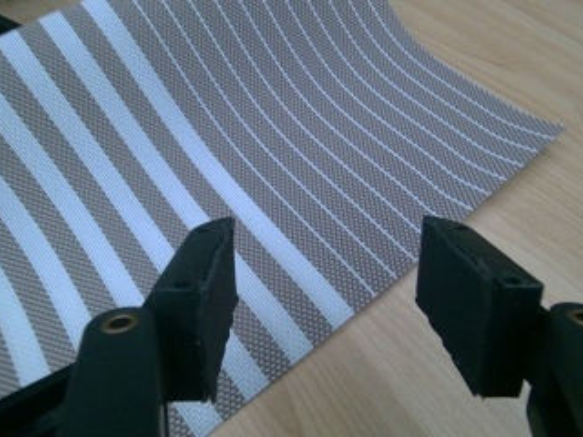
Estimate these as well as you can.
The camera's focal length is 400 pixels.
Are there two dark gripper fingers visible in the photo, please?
Yes, two dark gripper fingers are visible, one on the left and one on the right.
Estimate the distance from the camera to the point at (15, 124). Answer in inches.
The point at (15, 124) sits 8.4 inches from the camera.
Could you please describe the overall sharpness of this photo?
Slightly soft and grainy.
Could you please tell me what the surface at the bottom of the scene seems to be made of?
It seems to be made of light-coloured wood, or something with a wood-grain finish.
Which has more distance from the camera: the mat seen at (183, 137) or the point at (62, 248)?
Comparing how far the point at (62, 248) and the mat seen at (183, 137) are from the camera, the farther is the mat seen at (183, 137).
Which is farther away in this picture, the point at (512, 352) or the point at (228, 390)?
Depth comparison of the point at (512, 352) and the point at (228, 390): the farther is the point at (228, 390).
